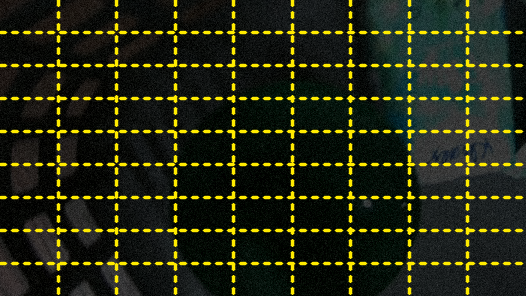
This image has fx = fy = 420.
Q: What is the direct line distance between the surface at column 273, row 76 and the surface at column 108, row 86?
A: They're about 6.9 centimeters apart.
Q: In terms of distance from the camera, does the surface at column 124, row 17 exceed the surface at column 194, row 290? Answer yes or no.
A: No
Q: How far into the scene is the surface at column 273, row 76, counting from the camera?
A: I'd say 18.8 centimeters.
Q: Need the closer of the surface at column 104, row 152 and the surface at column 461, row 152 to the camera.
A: It looks like the surface at column 461, row 152 is nearer.
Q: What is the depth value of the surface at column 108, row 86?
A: It's roughly 18.0 centimeters from the lens.
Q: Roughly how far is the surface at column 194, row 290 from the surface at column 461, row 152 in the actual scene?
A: 13.6 centimeters or so.
